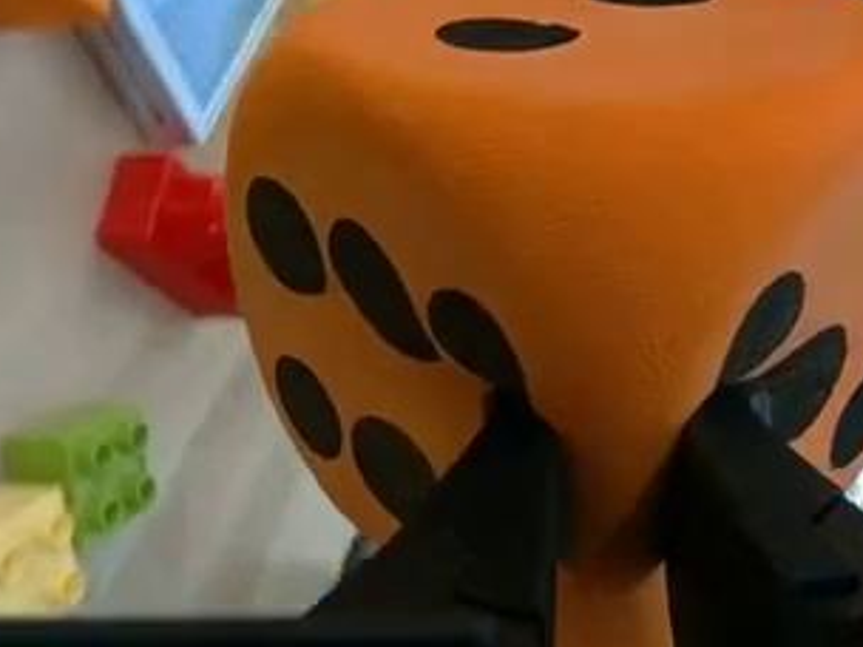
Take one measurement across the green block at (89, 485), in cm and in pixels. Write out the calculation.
Physical size ≈ 3.5 cm
Endpoints: (60, 414), (109, 535)
Size in pixels = √((109 - 60)² + (535 - 414)²) = 131 px
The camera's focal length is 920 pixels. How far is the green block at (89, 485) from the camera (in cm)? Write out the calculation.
Depth = focal length × physical size / size in pixels = 920 × 3.5 / 131 = 24.6 cm
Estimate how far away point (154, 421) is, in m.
0.302
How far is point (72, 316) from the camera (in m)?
0.266
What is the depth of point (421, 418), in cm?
10.9
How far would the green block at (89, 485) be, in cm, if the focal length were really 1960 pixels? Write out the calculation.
Depth = focal length × physical size / size in pixels = 1960 × 3.5 / 131 = 52.4 cm
